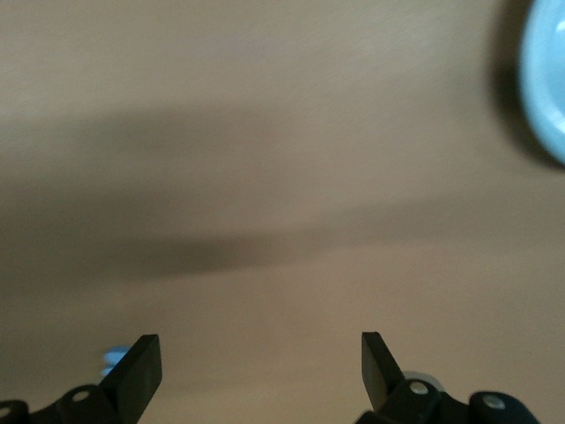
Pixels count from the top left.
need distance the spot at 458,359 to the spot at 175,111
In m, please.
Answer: 0.348 metres
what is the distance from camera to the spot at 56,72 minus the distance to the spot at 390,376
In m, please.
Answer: 0.119 metres
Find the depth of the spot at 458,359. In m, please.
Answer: 0.338 metres
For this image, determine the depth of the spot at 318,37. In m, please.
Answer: 0.233 metres
